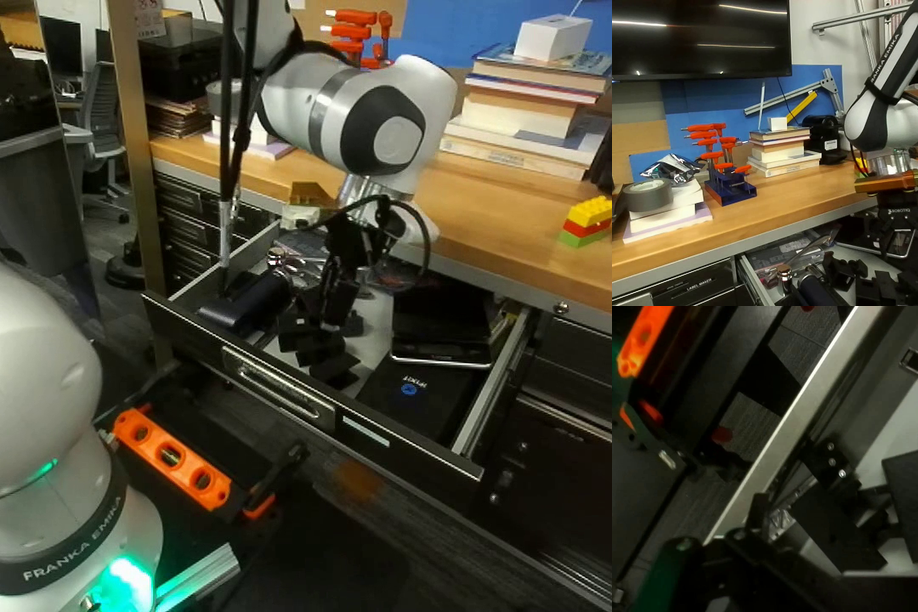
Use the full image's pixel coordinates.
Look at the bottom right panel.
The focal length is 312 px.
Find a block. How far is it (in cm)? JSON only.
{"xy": [914, 518], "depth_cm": 21.9}
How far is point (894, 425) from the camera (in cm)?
26.0
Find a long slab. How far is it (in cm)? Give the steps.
Pixel: (838, 529)
Endpoints: (821, 549), (853, 521)
Size in the image = √((853 - 821)² + (549 - 521)²) = 43 px
True size ≈ 3.1 cm
Depth = focal length × true size / size in the image = 312 × 3.1 / 43 = 22.5 cm
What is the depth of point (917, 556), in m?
0.22
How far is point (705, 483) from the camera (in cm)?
119.3
